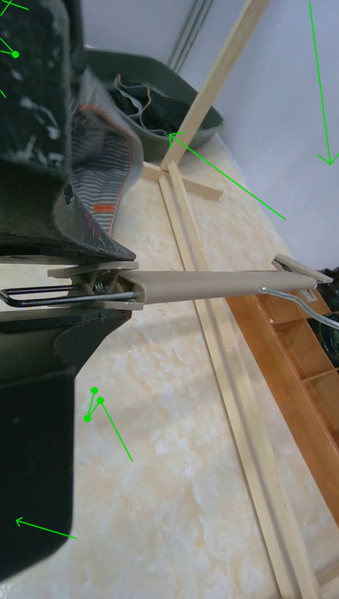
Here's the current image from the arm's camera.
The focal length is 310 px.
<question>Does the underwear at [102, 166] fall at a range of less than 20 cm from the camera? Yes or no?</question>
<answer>no</answer>
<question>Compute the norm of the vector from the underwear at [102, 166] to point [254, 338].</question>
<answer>30.6 cm</answer>
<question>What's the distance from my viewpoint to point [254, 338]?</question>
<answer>43.3 cm</answer>
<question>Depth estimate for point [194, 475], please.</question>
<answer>30.5 cm</answer>
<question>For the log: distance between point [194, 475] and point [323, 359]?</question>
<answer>25.6 cm</answer>
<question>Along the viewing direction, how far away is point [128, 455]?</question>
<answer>28.6 cm</answer>
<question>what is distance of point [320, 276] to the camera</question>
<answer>27.3 cm</answer>
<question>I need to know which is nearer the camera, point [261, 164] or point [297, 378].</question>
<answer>point [297, 378]</answer>
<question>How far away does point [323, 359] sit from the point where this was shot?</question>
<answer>43.9 cm</answer>
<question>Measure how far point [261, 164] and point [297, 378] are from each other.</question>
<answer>54.6 cm</answer>
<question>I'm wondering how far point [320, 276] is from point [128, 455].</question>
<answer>24.2 cm</answer>
